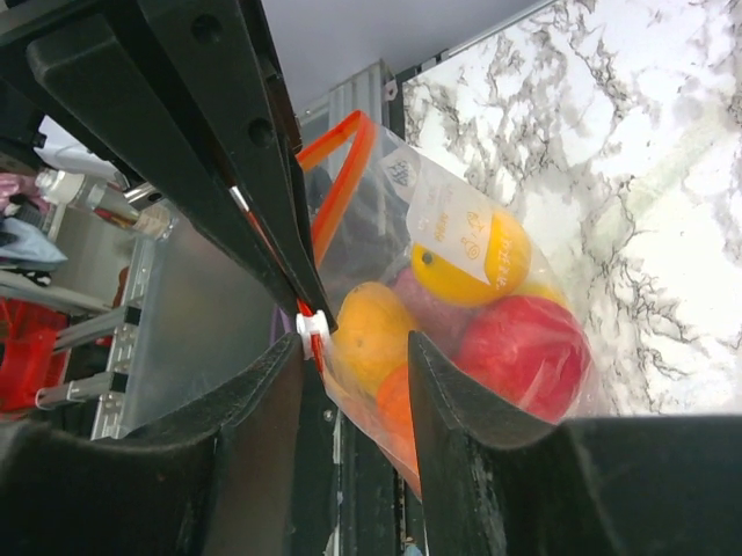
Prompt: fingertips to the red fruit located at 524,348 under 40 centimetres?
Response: yes

